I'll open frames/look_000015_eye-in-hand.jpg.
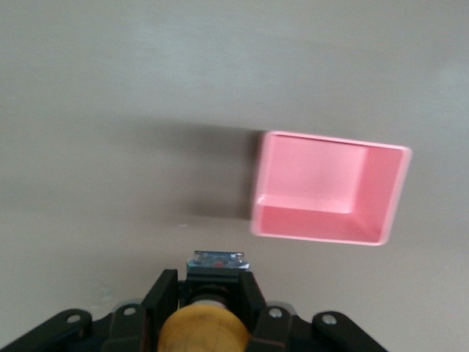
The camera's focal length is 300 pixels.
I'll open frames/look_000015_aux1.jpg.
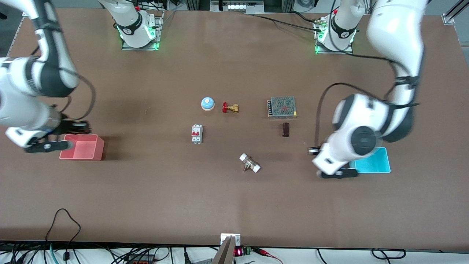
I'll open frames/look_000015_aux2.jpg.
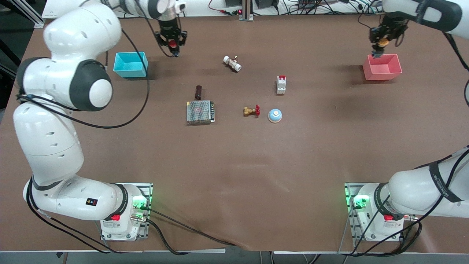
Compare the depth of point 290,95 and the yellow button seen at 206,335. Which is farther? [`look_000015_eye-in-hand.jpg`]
point 290,95

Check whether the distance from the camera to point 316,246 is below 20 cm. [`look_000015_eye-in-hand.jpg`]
no

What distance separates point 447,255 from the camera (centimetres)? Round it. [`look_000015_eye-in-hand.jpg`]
42 cm

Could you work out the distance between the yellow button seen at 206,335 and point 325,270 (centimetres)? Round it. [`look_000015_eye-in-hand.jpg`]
33 cm

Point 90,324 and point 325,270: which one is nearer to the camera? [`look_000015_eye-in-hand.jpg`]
point 90,324

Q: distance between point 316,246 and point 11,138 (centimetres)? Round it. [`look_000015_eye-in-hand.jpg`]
39 cm

